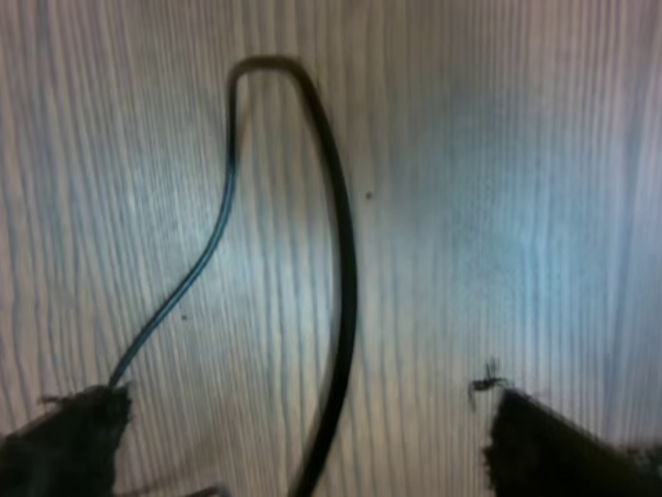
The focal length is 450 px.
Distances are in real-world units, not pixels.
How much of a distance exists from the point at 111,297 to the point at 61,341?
0.130 ft

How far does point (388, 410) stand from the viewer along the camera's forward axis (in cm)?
27.8

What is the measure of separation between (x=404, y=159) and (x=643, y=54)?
13.9 cm

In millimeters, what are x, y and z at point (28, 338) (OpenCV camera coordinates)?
(-170, 51, 243)

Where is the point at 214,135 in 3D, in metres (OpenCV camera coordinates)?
(-0.060, -0.058, 0.229)

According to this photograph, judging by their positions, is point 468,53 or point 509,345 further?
point 509,345

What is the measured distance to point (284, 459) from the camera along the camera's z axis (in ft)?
0.912

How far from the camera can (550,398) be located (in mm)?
289

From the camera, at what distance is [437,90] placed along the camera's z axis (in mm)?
236

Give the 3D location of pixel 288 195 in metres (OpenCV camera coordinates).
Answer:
(-0.023, -0.029, 0.240)

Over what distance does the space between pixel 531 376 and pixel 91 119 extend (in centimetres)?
29.3

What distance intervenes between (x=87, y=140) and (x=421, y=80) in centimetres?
17.5

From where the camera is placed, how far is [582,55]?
240 mm

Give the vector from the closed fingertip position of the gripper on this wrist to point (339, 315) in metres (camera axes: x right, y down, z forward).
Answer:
(0.009, 0.004, 0.165)

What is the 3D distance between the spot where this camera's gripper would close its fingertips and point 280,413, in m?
0.189

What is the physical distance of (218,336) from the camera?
10.02 inches

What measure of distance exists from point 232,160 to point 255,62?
0.050 meters

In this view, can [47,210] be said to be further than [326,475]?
No

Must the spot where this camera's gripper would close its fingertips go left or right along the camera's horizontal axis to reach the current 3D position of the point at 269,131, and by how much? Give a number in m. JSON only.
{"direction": "left", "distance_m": 0.028}

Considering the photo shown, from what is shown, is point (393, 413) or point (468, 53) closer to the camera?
point (468, 53)

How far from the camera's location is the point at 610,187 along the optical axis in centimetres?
25.9

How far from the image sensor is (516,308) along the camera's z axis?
0.271m

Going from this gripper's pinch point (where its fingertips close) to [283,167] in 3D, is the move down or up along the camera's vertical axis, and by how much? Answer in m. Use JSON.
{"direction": "up", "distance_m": 0.077}

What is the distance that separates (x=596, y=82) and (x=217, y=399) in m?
0.278

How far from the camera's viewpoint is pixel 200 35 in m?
0.217
